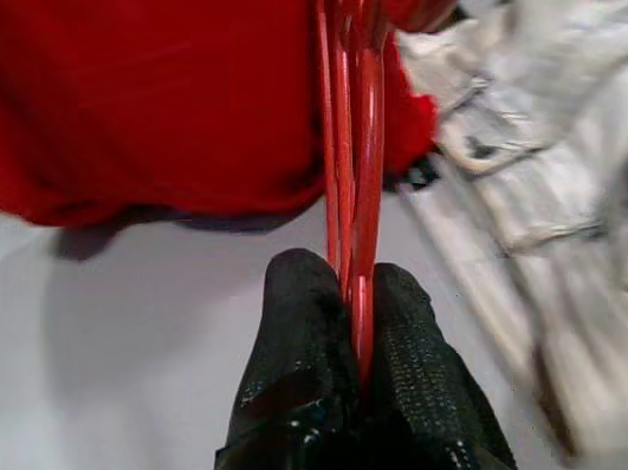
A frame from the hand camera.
In the comparison between pixel 78,372 and pixel 519,8, the closer to the camera is pixel 78,372.
Seen from the camera, pixel 427,327 lies at a depth of seven centimetres.
Between pixel 427,327 and pixel 519,8, the distance is thirty-seven centimetres.
